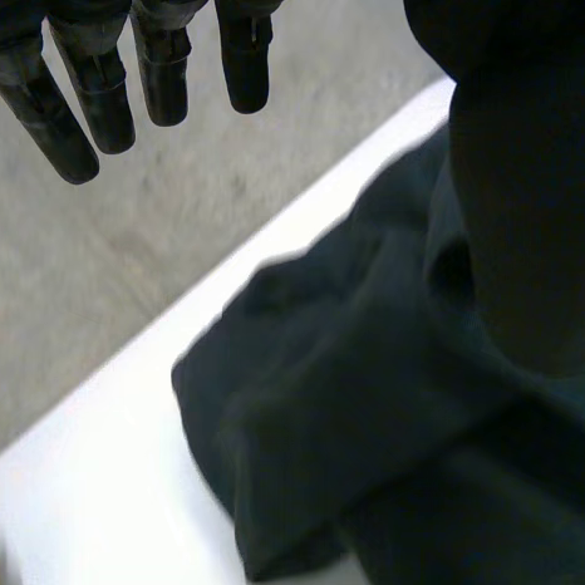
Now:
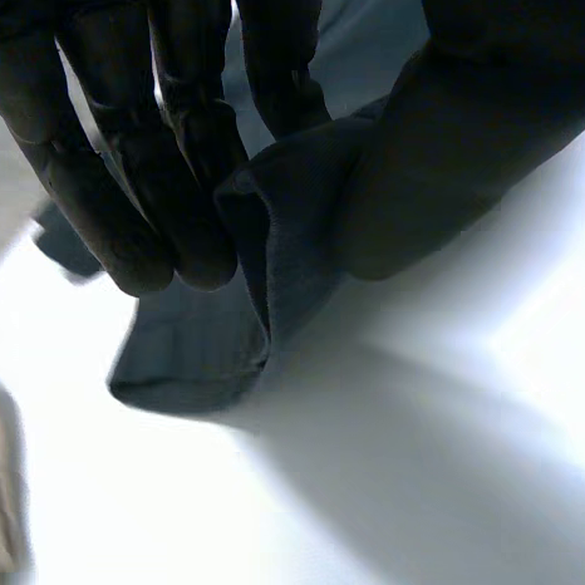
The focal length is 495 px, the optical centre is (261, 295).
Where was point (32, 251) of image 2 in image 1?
[91, 404]
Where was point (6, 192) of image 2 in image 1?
[81, 336]
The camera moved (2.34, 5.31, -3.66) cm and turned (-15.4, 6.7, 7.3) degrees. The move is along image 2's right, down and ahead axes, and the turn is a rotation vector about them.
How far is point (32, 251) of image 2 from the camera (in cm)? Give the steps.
In image 1: (91, 404)
Lens distortion: small
Without the rotation = (91, 404) rotated by (15.4, -6.7, -7.3) degrees = (36, 296)
Disparity in y = 296 - 251 = 45 px
Pixels from centre = 296 - 295 = 1 px
Depth = (focal length * move down - pixels from centre * move ahead) / disparity = (495 * 5.31 - 1 * (-3.66)) / 45 = (2628.45 - (-3.66)) / 45 = 2632.11 / 45 = 58.5 cm
